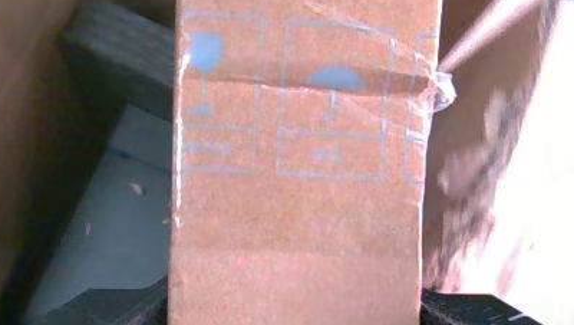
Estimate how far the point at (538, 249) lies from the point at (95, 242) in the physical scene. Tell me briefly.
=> Straight line: 36.7 centimeters.
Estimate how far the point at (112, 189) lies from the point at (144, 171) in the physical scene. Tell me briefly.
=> Straight line: 3.3 centimeters.
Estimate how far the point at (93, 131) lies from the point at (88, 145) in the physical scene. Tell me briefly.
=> Straight line: 1.3 centimeters.
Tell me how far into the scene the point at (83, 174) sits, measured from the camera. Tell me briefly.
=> 55.1 centimeters, roughly.
